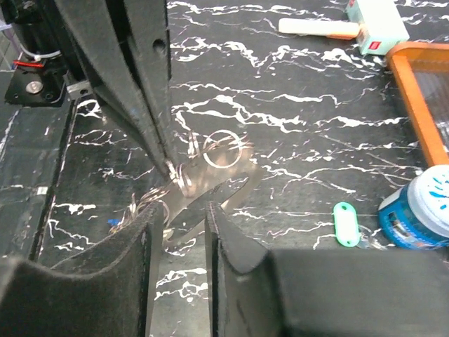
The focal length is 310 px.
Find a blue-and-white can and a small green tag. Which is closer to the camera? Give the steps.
Blue-and-white can: pixel (438, 210), depth ≈ 25.3 cm
Small green tag: pixel (345, 213), depth ≈ 32.0 cm
Comparison: 25.3 < 32.0
Closer to the camera: blue-and-white can
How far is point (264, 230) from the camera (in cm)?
31.1
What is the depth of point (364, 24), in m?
0.444
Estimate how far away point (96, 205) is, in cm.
31.6
